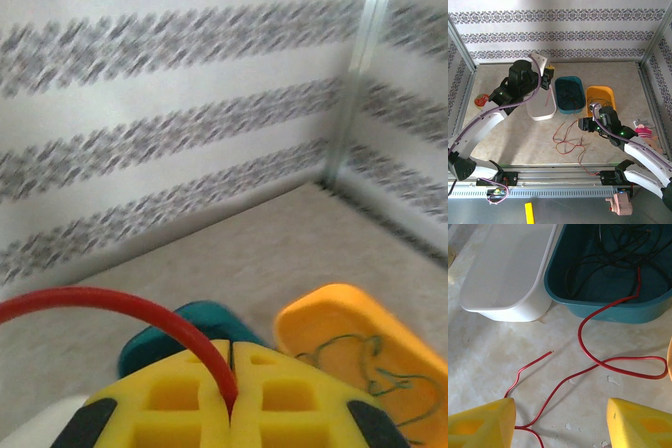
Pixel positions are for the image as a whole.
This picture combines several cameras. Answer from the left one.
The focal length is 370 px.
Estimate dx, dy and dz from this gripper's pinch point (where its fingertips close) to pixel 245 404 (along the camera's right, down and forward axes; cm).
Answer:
(0.2, -0.4, -3.1)

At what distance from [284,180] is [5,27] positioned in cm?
57.3

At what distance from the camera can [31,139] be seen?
45.8cm

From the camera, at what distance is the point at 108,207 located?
0.58 meters

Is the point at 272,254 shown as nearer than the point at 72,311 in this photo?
No

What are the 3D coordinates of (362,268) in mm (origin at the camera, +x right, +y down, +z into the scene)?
(249, 80, 655)

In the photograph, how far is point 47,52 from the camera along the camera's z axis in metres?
0.42

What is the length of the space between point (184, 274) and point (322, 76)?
0.46 metres

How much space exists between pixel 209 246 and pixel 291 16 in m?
0.41

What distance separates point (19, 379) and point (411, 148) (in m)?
0.76

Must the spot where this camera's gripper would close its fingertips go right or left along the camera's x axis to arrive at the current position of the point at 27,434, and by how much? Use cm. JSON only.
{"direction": "left", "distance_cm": 20.4}

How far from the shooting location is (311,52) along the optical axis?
0.66m

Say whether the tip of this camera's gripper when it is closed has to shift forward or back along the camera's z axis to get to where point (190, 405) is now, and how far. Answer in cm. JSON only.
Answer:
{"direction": "back", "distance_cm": 2.1}

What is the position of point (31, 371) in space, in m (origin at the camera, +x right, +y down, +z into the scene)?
(-0.255, 0.196, 0.482)

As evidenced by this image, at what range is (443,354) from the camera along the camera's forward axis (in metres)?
0.53

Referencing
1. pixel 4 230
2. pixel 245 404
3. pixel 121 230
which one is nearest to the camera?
pixel 245 404

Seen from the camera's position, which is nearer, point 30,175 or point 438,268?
point 30,175

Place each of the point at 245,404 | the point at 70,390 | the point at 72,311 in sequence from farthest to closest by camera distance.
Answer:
the point at 72,311 → the point at 70,390 → the point at 245,404

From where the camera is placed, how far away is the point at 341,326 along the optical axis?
551mm

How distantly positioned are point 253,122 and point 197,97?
137mm

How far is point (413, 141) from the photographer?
698mm

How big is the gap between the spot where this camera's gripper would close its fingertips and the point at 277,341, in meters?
0.45

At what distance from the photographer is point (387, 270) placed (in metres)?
0.65

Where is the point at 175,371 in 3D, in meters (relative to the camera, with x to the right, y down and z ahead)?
(-0.010, 0.030, 0.074)

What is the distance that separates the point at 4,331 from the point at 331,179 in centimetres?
72.7

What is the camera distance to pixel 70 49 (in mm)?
431
